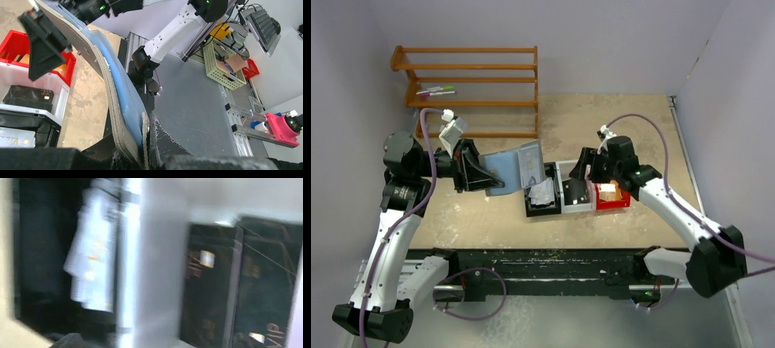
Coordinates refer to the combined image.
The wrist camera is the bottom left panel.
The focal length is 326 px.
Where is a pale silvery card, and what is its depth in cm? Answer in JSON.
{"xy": [92, 246], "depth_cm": 30.3}
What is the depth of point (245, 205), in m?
0.24
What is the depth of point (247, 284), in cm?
23.6
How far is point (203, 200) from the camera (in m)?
0.25
